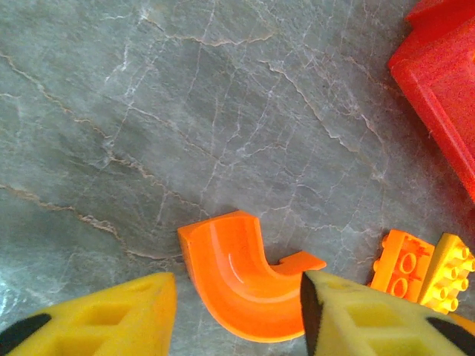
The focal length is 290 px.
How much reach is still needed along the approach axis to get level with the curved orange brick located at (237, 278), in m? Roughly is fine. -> Approximately 0.03 metres
